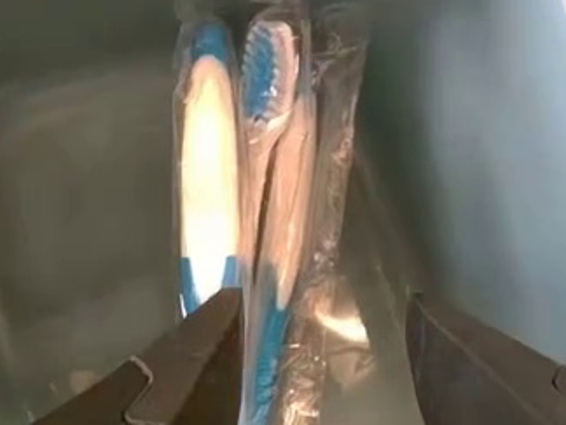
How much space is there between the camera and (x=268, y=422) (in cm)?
14.4

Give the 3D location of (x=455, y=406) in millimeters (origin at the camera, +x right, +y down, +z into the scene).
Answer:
(25, 29, 83)

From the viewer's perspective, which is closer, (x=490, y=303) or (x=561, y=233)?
(x=561, y=233)

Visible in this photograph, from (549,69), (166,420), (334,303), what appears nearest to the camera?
(166,420)

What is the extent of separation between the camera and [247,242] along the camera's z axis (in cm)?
13.9

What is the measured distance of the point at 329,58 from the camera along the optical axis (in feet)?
0.500

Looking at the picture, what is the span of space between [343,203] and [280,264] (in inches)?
1.16

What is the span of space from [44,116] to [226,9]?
0.056 metres

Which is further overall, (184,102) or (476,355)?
(184,102)

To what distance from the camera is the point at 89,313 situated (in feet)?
0.492

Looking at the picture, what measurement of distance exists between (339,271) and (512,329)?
0.163ft

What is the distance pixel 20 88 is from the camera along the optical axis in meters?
0.144

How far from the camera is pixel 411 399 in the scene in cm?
16.9

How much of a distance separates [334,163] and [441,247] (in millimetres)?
38

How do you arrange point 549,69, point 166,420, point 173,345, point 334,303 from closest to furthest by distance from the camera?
1. point 166,420
2. point 173,345
3. point 549,69
4. point 334,303

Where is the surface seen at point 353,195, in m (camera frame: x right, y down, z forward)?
(0.021, -0.005, 0.169)

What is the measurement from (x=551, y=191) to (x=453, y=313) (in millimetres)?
41

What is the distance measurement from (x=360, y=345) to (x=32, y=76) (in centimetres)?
11.6

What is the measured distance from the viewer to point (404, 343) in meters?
0.170

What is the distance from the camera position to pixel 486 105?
12.7 centimetres

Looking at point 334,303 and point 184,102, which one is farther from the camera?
point 334,303

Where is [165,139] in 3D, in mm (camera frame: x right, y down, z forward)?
(-33, -20, 159)

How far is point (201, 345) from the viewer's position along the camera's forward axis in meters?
0.080
